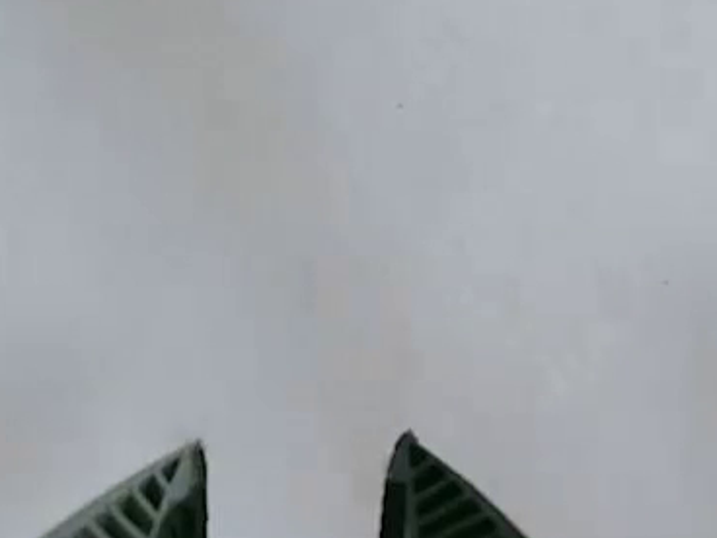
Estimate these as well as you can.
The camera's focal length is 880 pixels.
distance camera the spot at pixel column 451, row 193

around 23.3 centimetres

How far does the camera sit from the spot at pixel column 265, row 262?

around 24.0 centimetres

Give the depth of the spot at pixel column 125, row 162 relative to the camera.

around 24.7 centimetres

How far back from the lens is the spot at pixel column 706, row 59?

around 22.6 centimetres

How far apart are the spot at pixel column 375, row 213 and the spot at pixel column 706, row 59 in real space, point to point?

around 8.6 centimetres

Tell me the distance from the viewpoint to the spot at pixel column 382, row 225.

around 23.5 centimetres

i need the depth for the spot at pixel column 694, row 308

around 22.4 centimetres

